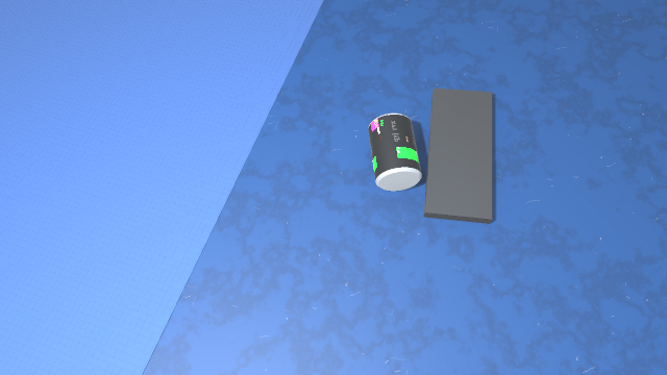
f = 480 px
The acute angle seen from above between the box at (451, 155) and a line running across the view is 82°.
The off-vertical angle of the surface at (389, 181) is 0°.
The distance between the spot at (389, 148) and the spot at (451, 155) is 12 cm.
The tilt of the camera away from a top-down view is 27°.
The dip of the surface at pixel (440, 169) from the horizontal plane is 0°.
